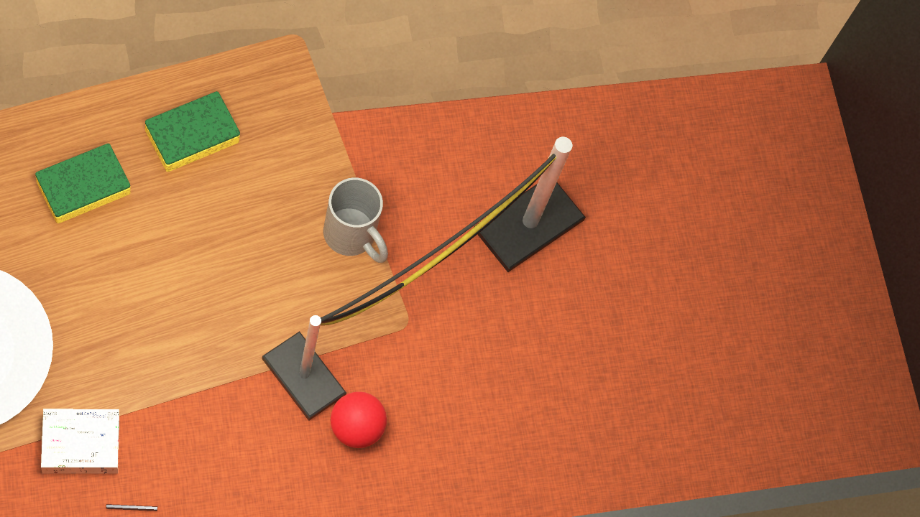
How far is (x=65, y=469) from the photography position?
234.0cm

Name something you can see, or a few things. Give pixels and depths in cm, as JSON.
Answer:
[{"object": "ball", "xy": [358, 419], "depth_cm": 236.4}]

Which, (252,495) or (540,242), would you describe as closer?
(252,495)

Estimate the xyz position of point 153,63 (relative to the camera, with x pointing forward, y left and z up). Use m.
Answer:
(3.414, 0.516, 0.329)

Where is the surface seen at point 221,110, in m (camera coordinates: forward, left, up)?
(2.526, 0.298, 0.185)

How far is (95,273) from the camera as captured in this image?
8.050ft

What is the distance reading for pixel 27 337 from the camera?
2.40 metres

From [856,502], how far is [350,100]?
1.67 meters

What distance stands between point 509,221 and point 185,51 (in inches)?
42.53

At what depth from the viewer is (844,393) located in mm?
2532

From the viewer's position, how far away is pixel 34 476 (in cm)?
235.3

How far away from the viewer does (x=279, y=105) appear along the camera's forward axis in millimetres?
2571

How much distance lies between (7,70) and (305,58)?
95.2 centimetres

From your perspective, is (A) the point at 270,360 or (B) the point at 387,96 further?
(B) the point at 387,96

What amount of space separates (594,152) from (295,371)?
1.622ft

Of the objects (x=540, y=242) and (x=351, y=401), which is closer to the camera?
(x=351, y=401)

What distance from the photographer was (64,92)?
3372 mm

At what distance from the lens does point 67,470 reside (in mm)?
2346
